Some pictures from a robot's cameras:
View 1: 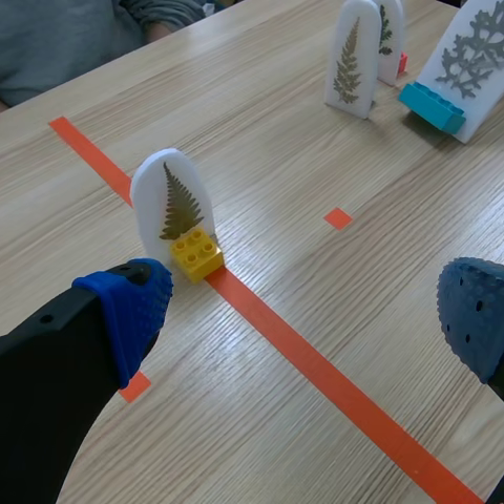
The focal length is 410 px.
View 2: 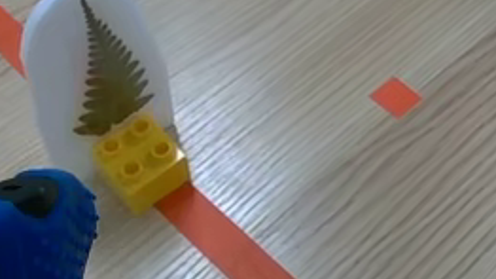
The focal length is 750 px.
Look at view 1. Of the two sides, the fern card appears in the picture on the left.
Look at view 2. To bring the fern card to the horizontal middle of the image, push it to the right.
